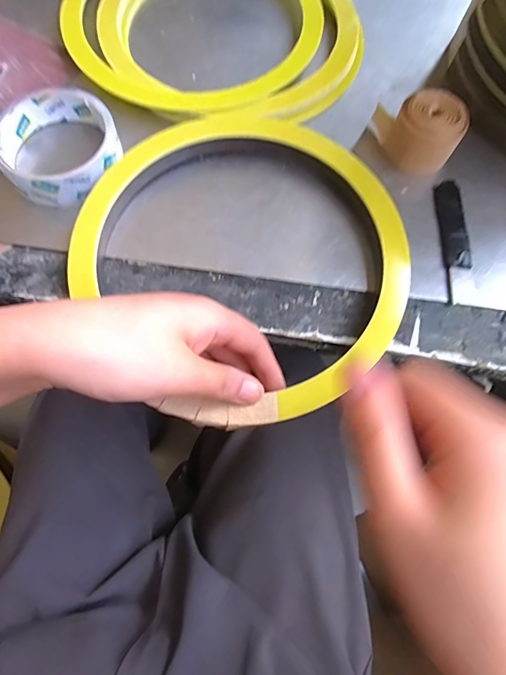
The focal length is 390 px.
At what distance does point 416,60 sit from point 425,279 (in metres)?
0.226

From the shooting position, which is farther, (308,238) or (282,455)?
(282,455)

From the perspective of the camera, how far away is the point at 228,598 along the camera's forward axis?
35.7 centimetres

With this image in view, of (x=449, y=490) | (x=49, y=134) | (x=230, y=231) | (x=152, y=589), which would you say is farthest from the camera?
(x=152, y=589)

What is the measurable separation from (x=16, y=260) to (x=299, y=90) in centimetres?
26.0

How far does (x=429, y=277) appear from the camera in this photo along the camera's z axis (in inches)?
11.18

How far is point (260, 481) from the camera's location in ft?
1.412

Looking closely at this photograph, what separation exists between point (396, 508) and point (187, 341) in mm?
121

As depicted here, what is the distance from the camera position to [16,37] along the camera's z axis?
1.114 feet

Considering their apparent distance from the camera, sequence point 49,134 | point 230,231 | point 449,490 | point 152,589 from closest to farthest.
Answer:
point 449,490 < point 230,231 < point 49,134 < point 152,589

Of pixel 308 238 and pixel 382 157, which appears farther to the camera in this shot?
pixel 382 157

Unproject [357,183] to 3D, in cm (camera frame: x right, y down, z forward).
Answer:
(7.5, -11.1, 28.5)

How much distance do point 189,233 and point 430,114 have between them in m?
0.199

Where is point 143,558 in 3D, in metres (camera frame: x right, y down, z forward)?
(-0.112, 0.225, 0.401)

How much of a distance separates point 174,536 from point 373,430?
1.146ft

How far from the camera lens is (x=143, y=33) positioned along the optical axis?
13.85 inches

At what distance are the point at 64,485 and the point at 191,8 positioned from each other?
0.478 m

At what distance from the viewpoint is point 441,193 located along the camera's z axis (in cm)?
30.9

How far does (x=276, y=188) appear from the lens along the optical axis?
0.304 m

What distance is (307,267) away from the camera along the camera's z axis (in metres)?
0.284

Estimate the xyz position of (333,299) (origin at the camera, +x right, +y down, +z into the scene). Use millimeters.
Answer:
(57, -27, 278)

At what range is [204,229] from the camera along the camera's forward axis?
0.937ft

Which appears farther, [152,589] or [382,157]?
[152,589]
